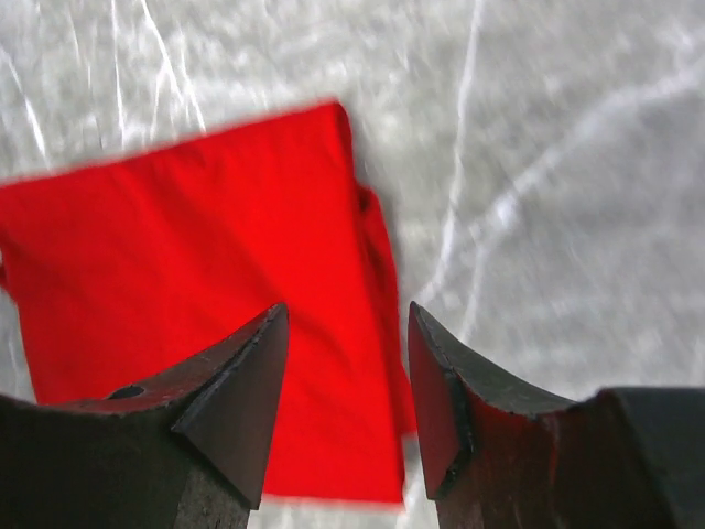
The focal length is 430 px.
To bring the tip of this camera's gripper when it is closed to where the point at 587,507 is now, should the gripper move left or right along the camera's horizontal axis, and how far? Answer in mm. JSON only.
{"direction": "right", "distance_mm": 25}

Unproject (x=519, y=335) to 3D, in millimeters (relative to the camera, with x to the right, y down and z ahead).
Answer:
(88, 41, 240)

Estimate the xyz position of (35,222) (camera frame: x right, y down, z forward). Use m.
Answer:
(-0.195, -0.024, 0.256)

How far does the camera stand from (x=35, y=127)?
26.4cm

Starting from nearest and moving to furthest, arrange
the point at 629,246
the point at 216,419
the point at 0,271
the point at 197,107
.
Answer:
the point at 216,419 → the point at 629,246 → the point at 197,107 → the point at 0,271

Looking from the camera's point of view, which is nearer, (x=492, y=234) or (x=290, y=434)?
(x=492, y=234)

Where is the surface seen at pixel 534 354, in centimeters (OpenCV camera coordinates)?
(9.7, 5.1, 24.1)

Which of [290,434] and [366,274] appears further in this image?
[290,434]

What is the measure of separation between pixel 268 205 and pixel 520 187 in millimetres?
135

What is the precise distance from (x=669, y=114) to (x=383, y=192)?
143 millimetres

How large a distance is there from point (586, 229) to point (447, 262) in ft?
0.239

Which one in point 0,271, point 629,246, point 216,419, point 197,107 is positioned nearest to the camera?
point 216,419

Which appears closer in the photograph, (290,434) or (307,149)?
(307,149)

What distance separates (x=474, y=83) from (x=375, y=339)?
144mm

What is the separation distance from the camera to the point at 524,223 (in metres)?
0.227

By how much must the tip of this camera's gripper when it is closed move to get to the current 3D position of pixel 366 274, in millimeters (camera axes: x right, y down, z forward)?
(8, -12, 86)

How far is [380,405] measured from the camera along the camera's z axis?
9.84 inches

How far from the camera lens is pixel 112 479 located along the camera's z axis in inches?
2.09

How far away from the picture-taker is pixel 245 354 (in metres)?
0.099

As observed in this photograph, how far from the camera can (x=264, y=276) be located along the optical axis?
24.7cm

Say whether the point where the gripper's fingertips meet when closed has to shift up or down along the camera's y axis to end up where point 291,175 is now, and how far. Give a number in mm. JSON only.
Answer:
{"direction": "up", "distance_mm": 65}

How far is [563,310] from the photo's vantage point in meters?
0.233

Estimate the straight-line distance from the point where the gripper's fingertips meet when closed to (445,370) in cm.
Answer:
6.5

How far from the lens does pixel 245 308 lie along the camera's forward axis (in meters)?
0.253

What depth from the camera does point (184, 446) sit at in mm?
66

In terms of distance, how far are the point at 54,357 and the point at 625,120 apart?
358mm
